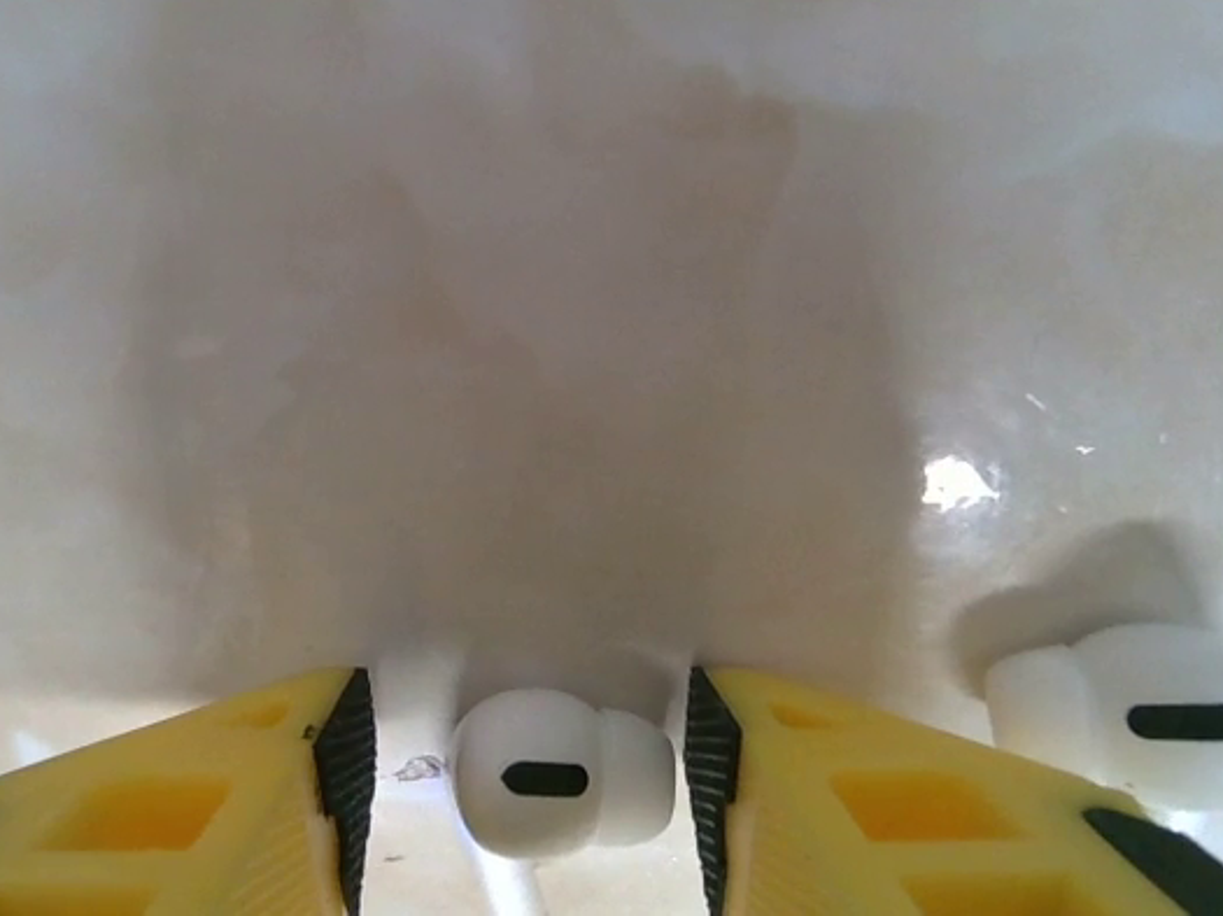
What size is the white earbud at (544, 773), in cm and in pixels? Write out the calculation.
Real span ≈ 2.2 cm
Opposite edges: (453, 773), (674, 773)
Span in pixels = 674 − 453 = 221 px
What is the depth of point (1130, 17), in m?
0.066
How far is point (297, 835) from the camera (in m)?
0.067
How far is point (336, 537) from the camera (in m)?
0.088
